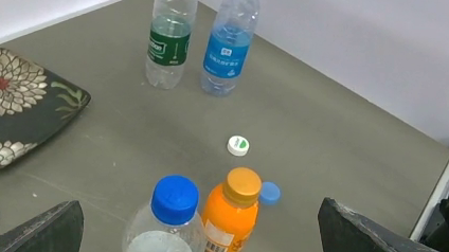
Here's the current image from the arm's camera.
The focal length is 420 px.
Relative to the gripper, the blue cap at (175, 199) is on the left.
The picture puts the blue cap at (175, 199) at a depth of 26.6 cm.
